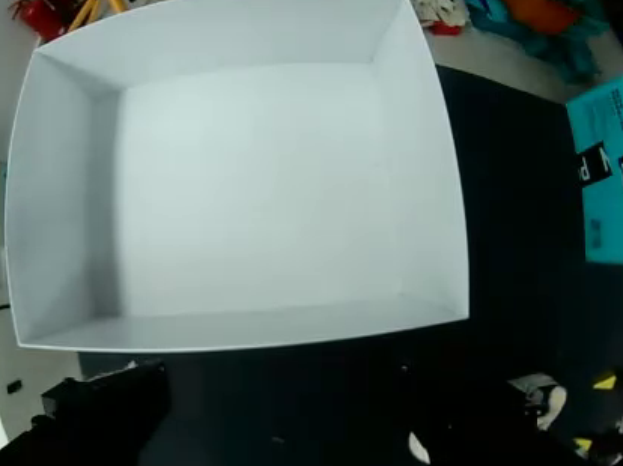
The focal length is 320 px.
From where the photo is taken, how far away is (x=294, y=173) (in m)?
0.345

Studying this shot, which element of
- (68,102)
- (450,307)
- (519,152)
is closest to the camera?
(450,307)

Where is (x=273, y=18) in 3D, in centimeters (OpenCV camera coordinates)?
(-3.2, -21.3, 26.1)

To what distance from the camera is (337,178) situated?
350 mm

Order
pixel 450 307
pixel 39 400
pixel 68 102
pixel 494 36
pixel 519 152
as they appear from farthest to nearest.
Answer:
pixel 494 36, pixel 39 400, pixel 519 152, pixel 68 102, pixel 450 307

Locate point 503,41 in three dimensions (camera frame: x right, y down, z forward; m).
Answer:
(1.094, -1.082, 1.295)

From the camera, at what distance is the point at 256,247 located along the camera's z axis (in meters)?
0.336

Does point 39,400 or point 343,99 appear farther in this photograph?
point 39,400

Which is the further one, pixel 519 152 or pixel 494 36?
pixel 494 36

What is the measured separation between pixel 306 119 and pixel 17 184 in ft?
1.021

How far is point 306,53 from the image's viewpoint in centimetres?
33.5

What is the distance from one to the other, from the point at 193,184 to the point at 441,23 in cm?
145.5

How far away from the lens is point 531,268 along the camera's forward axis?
37.6cm

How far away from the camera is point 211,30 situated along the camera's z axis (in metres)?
0.264

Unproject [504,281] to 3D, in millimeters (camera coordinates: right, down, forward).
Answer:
(262, 60, 369)

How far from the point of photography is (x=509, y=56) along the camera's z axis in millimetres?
1292

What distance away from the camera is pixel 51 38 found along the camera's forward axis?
767mm

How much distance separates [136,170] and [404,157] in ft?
0.979

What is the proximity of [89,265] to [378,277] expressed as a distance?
1.122ft

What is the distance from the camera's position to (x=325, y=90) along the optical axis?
35.6cm

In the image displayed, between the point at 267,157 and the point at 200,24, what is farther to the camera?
the point at 267,157

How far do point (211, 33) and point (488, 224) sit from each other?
0.393m

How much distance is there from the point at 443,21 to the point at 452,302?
4.834 feet
